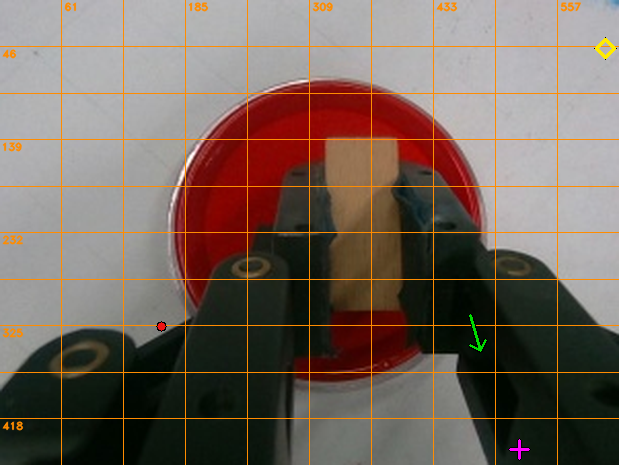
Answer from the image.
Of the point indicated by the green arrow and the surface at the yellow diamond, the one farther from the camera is the surface at the yellow diamond.
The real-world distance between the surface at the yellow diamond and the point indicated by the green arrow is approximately 11.8 cm.
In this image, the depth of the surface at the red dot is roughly 11.9 cm.
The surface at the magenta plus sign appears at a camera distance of 6.0 cm.
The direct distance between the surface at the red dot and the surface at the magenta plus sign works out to 9.0 cm.
